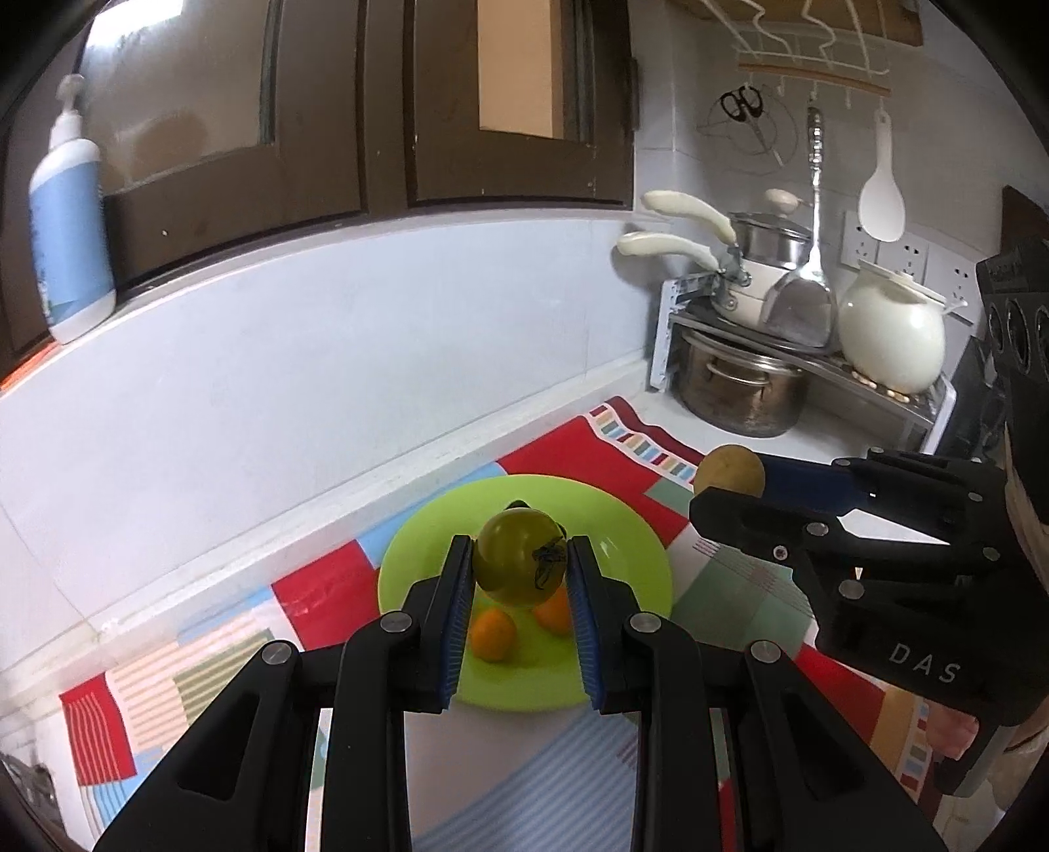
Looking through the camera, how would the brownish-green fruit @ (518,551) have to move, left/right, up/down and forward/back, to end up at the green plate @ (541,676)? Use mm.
right: 13, down: 116, forward: 118

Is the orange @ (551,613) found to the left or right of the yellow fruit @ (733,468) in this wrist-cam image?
left

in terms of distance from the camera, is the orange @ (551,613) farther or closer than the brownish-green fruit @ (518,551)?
farther

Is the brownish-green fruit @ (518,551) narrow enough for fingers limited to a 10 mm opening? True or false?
false

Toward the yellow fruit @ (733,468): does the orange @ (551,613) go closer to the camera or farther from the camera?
closer

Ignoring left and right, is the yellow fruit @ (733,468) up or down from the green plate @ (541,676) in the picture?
up

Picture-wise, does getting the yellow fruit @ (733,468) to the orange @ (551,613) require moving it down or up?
down

